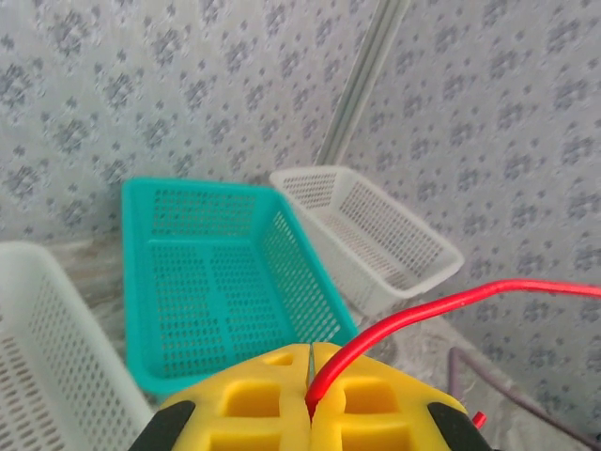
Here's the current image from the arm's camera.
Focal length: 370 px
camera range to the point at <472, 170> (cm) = 68.5
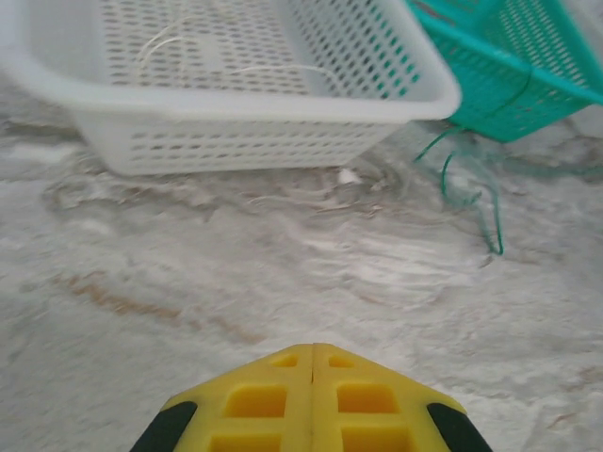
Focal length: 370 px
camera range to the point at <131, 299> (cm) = 21.4
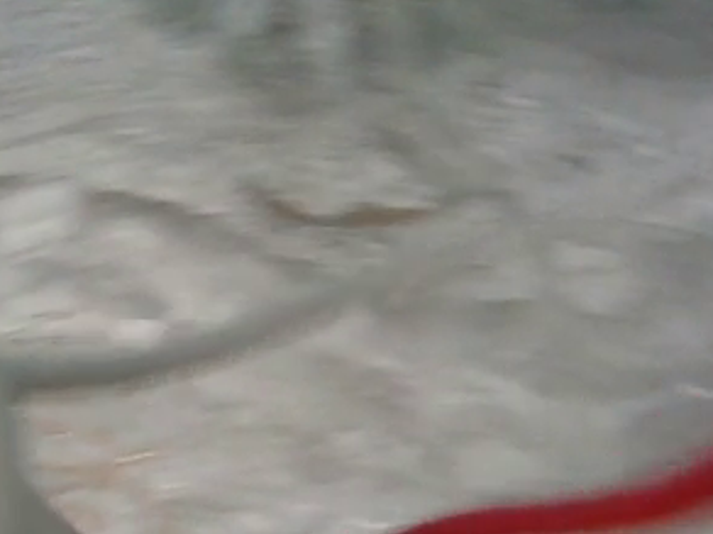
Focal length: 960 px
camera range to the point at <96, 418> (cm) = 20.3
